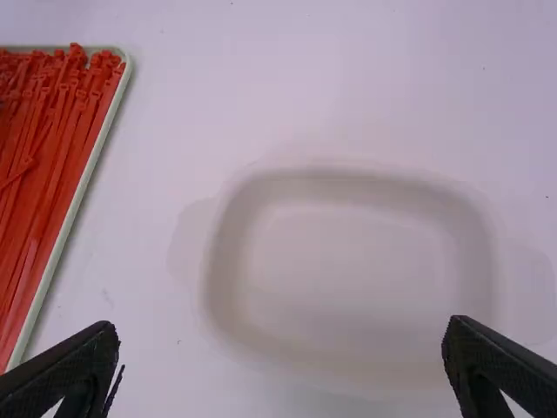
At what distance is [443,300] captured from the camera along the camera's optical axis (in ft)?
0.77

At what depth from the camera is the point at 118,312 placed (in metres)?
0.27

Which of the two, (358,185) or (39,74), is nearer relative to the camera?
(358,185)

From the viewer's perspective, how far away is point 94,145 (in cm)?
32.1

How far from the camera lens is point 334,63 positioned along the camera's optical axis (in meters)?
0.33

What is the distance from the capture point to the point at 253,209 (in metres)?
0.27

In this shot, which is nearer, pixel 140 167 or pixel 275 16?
pixel 140 167

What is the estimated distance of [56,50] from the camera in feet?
1.23

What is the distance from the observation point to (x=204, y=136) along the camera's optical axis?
31.9 cm

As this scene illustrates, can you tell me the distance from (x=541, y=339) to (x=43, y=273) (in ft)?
1.23

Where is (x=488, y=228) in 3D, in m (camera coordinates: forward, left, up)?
(0.219, -0.135, -0.010)

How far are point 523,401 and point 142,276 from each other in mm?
265

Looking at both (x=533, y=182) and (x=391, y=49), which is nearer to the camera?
(x=533, y=182)

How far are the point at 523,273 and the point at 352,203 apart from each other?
0.13 meters

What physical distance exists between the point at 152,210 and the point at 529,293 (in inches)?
11.62

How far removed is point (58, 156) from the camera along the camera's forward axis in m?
0.32

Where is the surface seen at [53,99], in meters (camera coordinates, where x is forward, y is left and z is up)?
(0.345, 0.231, 0.116)
